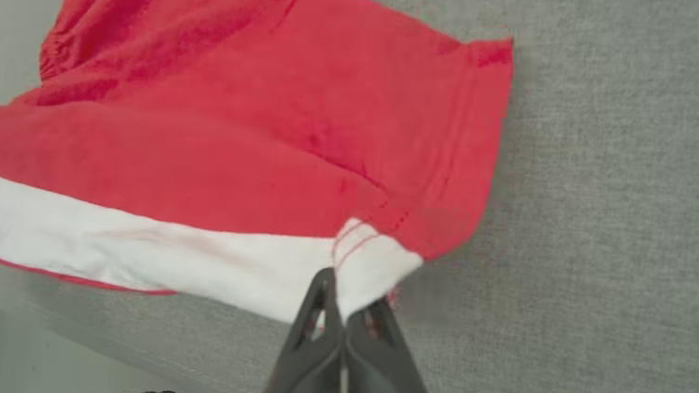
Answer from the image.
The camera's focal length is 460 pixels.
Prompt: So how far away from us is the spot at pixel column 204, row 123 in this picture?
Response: around 8.2 inches

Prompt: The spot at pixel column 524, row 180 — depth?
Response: around 6.6 inches

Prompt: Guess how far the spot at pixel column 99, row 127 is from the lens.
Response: around 8.1 inches

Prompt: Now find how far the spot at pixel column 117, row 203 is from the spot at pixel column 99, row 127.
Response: around 1.7 inches

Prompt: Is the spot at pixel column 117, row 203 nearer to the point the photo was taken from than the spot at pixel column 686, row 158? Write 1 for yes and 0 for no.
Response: 0

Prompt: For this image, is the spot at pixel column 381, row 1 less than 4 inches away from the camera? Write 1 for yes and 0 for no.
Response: 0

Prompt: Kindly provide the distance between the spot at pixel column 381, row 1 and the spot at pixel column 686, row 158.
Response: around 5.3 inches

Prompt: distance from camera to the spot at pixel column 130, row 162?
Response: around 7.6 inches

